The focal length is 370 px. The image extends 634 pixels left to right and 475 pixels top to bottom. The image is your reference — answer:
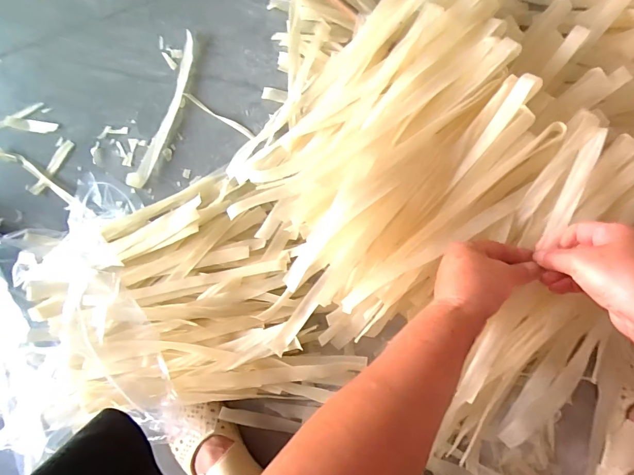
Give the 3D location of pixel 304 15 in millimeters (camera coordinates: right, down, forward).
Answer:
(-17, -305, 514)

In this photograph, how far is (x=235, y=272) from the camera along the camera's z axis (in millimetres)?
471

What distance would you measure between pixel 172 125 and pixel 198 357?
338 millimetres

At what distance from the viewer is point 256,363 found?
455mm

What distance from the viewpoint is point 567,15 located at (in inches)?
17.27

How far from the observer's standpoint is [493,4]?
0.419 metres

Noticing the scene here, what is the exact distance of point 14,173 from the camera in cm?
59.6

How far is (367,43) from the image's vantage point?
468mm

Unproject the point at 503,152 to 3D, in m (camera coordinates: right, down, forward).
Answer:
(0.197, -0.090, 0.395)

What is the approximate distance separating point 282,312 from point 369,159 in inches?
8.26

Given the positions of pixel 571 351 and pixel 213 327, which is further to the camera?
pixel 213 327

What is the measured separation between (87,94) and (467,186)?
58.7 cm

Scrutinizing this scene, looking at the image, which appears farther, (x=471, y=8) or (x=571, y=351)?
(x=471, y=8)

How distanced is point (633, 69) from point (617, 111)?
4.7 cm

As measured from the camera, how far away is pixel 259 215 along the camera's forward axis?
508mm

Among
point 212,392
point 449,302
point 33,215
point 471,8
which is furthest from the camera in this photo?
point 33,215

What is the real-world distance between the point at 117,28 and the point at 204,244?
398mm

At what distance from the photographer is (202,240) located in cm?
49.1

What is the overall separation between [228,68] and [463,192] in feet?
1.251

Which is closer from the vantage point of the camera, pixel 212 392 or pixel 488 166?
pixel 488 166

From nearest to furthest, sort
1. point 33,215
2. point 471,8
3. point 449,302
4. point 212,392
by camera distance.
1. point 449,302
2. point 471,8
3. point 212,392
4. point 33,215

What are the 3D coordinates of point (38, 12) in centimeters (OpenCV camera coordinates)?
(-45.8, -37.1, 61.6)

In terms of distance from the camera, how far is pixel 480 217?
409mm
